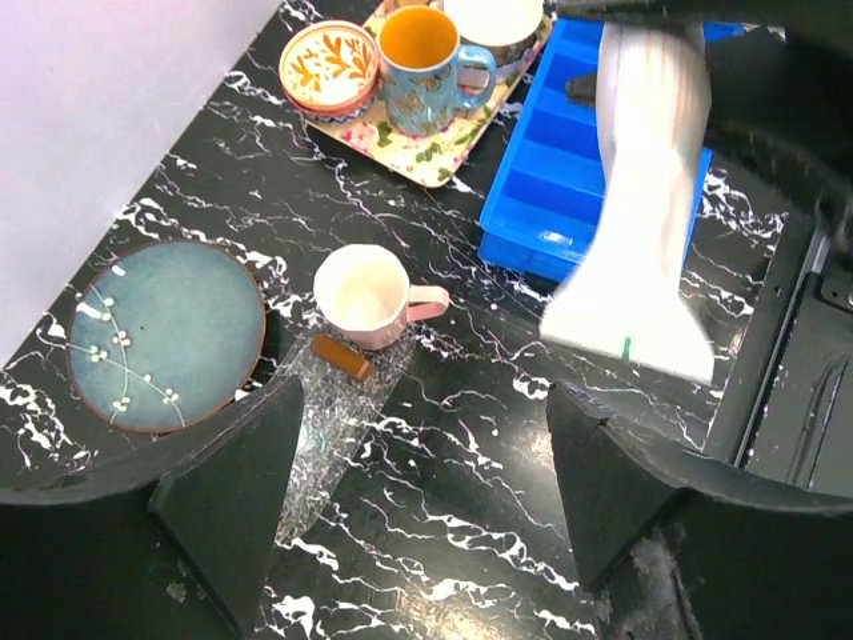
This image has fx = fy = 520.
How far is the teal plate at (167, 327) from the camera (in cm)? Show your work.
Physical size ≈ 20.9 cm
Opposite edges: (74, 382), (257, 290)
Size in the image = √((257 - 74)² + (382 - 290)²) = 205 px
Distance = focal length · physical size / size in the image = 520 · 20.9 / 205 = 53.0 cm
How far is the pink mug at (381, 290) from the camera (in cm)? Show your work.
Physical size ≈ 8.0 cm
Opposite edges: (348, 338), (400, 263)
Size in the image = √((400 - 348)² + (338 - 263)²) = 91 px
Distance = focal length · physical size / size in the image = 520 · 8.0 / 91 = 45.7 cm
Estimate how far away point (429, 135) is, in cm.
63.2
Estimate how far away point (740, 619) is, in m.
0.06
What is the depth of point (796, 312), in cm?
56.8
